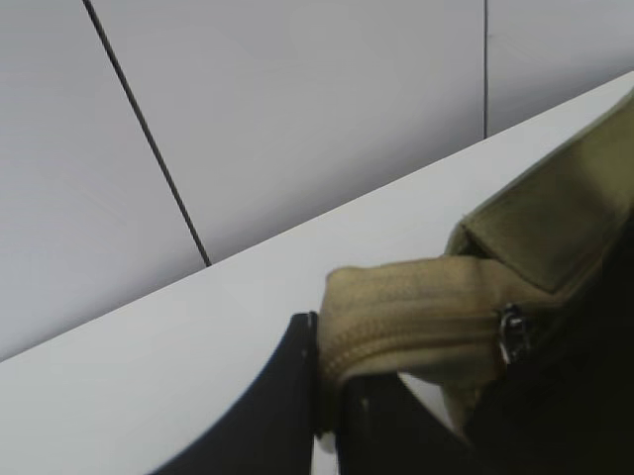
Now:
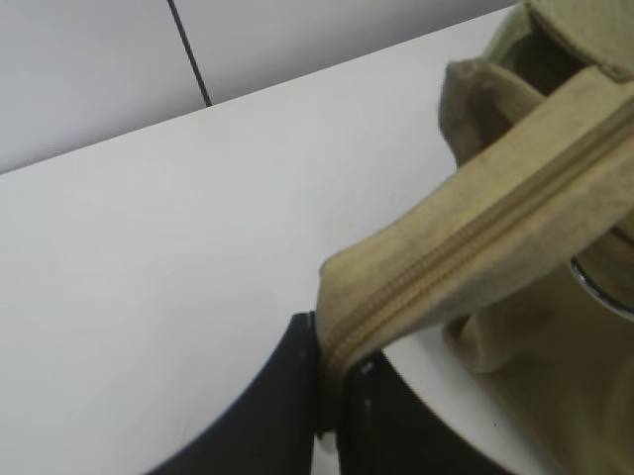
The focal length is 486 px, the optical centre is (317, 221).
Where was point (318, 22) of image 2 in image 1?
[303, 182]
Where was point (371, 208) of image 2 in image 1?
hidden
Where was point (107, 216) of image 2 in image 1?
[110, 393]
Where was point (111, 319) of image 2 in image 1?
out of view
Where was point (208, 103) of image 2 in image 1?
[208, 263]
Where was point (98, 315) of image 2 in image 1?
out of view
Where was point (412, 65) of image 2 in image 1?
[392, 214]
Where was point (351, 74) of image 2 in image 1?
[337, 227]
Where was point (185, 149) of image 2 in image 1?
[186, 315]
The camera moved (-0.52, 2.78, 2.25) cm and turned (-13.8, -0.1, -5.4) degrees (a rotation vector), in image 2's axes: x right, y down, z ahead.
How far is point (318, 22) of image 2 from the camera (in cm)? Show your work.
Match in image 1: (303, 182)
Lens distortion: small
Corrected for the turn = (303, 182) rotated by (13.8, 0.1, 5.4) degrees = (313, 58)
Parallax in y = 58 - 22 = 36 px
Pixels from centre = 58 - 221 = -163 px
Depth = (focal length * move down - pixels from centre * move ahead) / parallax = (486 * 2.78 - (-163) * 2.25) / 36 = (1351.08 - (-366.75)) / 36 = 1717.83 / 36 = 47.7 cm
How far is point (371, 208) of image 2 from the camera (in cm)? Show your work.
Match in image 1: hidden, so can't triangulate
Estimated depth ≈ 34.1 cm
